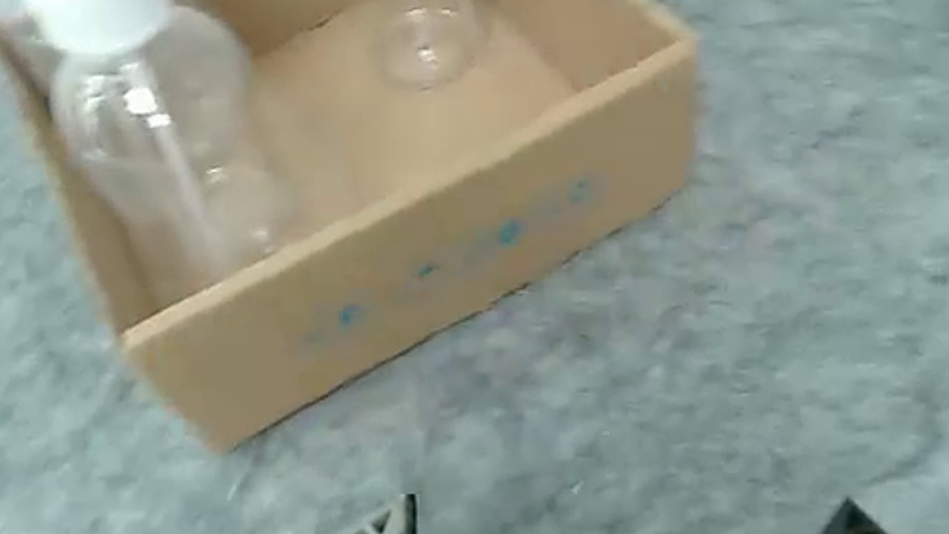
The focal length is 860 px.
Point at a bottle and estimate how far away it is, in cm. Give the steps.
Position in the image: (427, 39)
Edges: (383, 1), (475, 1)
Size in the image = 475 − 383 = 92 px
True size ≈ 3.6 cm
Distance from the camera = focal length × true size ÷ size in the image = 860 × 3.6 ÷ 92 = 33.7 cm
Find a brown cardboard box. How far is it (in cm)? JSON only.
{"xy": [465, 185], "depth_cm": 20.4}
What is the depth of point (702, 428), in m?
0.205
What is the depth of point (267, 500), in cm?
21.4
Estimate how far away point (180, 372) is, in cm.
20.1
